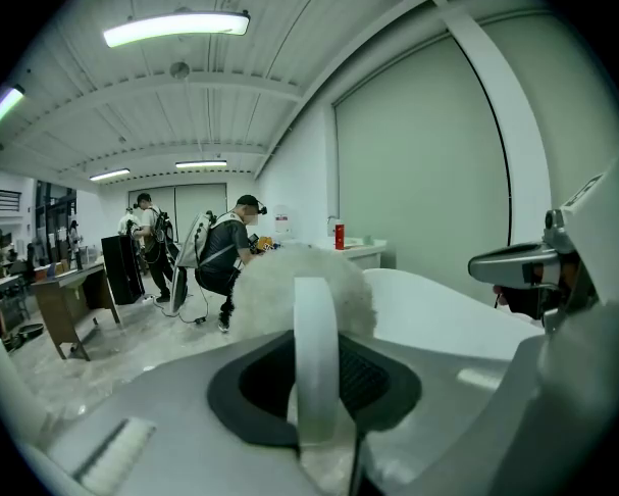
The spot at pixel (399, 246): more than 200 centimetres from the lens or not? Reply YES or NO. Answer: NO.
camera to the spot at pixel (416, 133) distance pls
(Unit: cm) Digits only. Answer: 84.8
What margin of depth does the spot at pixel (372, 220) have over the spot at pixel (420, 245)? (Unit: cm) Digits only. Answer: 36.5
Depth estimate for the spot at pixel (412, 312), please. (Unit: cm) Digits only. Answer: 74.8
